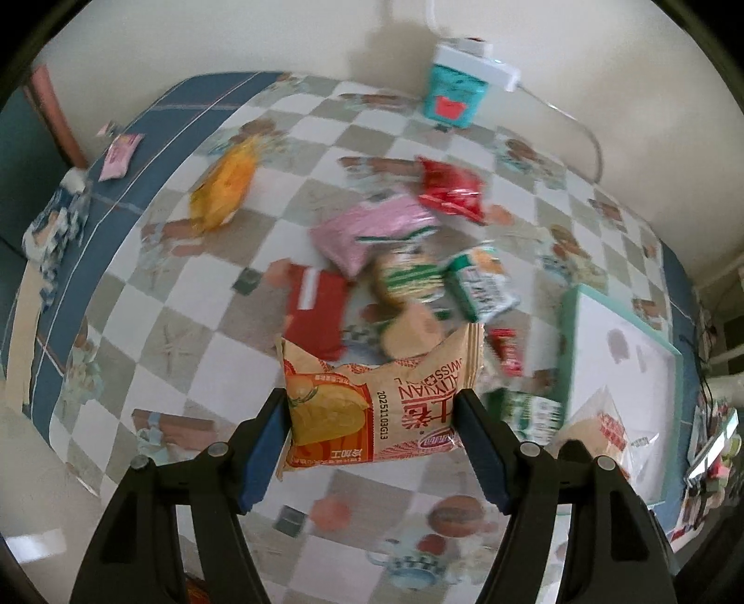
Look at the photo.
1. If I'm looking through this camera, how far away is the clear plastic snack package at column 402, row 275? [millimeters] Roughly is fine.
Close to 216 mm.
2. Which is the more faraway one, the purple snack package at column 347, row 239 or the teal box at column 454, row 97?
That's the teal box.
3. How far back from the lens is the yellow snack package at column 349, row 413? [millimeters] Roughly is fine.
It's roughly 102 mm from the lens.
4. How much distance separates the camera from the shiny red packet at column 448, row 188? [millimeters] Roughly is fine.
It's about 241 mm away.
